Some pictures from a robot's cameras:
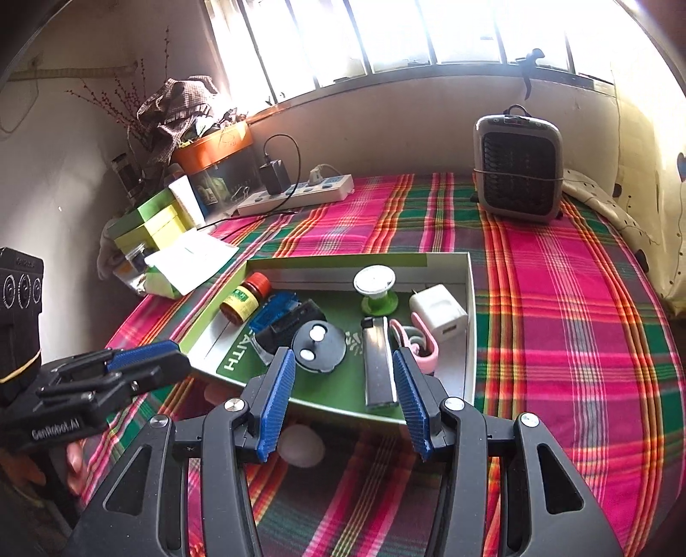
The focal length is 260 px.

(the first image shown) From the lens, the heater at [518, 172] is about 241 mm away.
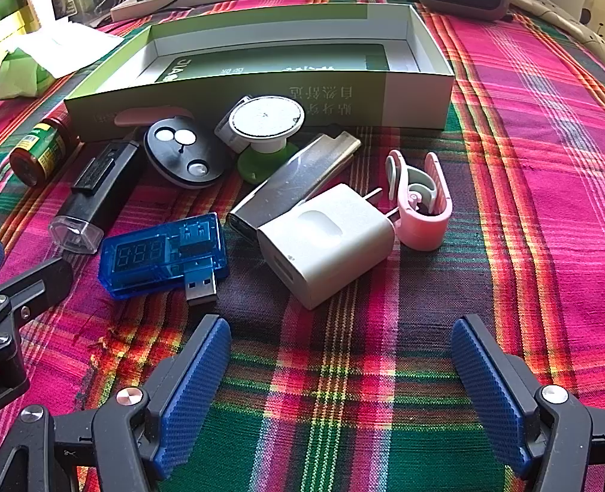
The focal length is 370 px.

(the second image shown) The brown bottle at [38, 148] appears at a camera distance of 183 mm.
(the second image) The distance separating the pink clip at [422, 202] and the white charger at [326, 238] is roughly 47 mm.
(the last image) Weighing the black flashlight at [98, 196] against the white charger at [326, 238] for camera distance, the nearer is the white charger.
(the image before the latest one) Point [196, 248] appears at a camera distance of 401 mm.
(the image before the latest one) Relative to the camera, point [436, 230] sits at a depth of 309 mm.
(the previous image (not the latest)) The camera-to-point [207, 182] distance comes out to 610 mm.
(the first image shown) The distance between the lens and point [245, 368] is 218 mm.
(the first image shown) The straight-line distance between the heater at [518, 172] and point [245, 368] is 365 mm.
